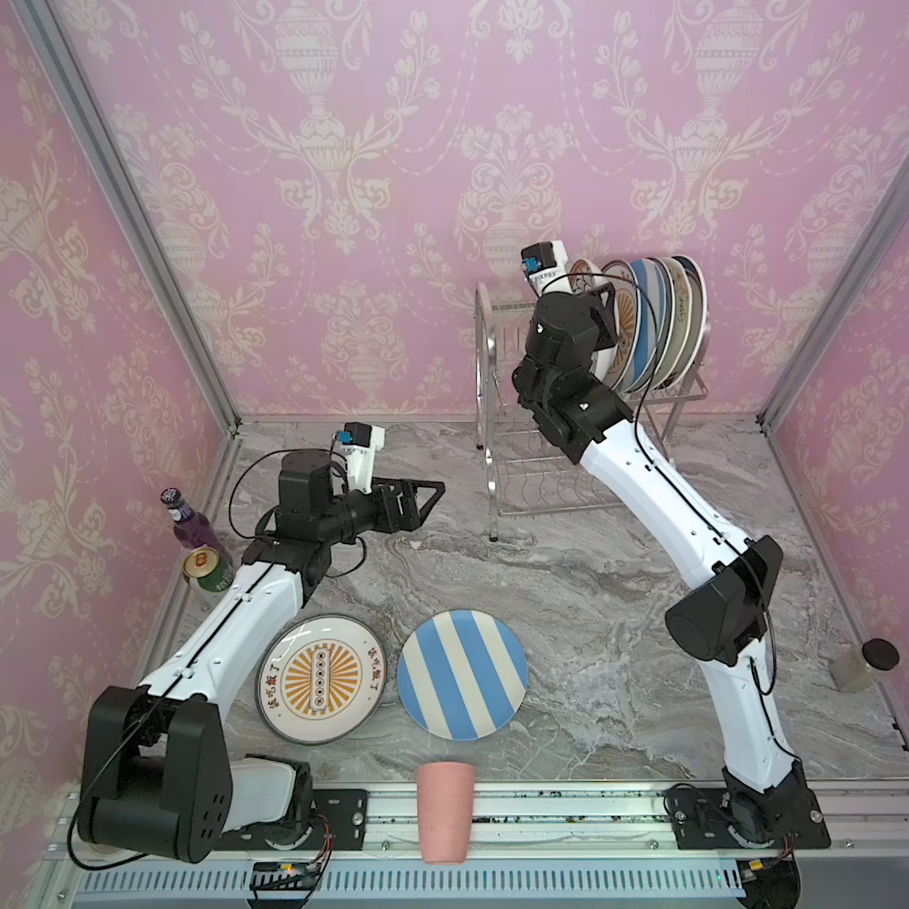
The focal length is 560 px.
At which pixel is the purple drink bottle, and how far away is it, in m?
(192, 529), 0.893 m
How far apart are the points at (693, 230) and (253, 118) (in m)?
0.708
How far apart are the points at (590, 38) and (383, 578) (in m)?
0.857
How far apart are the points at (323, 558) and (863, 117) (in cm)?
96.1
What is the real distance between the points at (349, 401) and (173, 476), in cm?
38.2
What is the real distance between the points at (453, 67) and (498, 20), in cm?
7.9
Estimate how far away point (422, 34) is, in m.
0.738
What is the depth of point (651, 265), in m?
0.800
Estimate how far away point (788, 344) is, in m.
1.123
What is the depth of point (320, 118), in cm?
81.4
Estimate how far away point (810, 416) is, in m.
1.140
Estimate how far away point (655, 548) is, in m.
1.032
